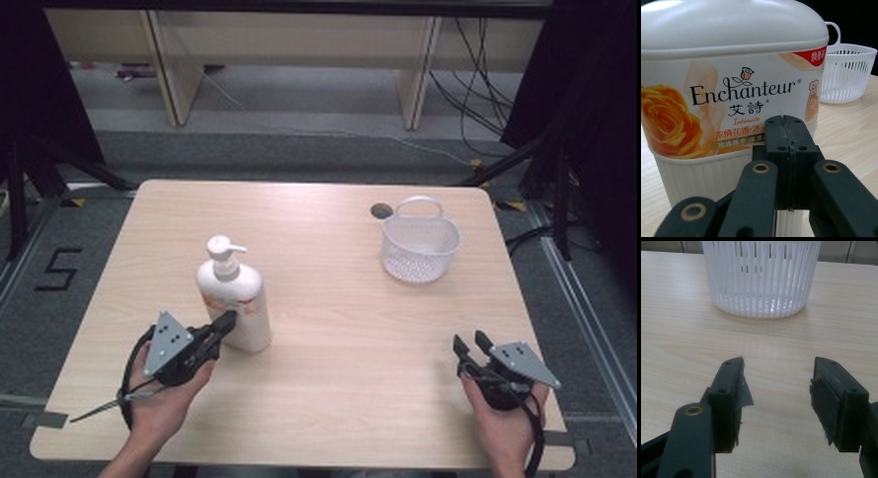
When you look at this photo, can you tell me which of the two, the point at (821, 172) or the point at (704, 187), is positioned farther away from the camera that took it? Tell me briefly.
The point at (704, 187) is the farther one.
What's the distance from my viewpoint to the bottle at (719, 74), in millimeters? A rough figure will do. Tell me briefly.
Looks like 84 millimetres.
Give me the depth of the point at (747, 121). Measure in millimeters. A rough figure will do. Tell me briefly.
The depth is 98 millimetres.
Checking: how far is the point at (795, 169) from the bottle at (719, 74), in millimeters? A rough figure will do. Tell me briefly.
They're about 47 millimetres apart.
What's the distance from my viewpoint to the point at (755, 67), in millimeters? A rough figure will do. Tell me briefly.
Estimated at 88 millimetres.
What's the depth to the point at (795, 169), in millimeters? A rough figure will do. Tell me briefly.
Roughly 80 millimetres from the viewpoint.
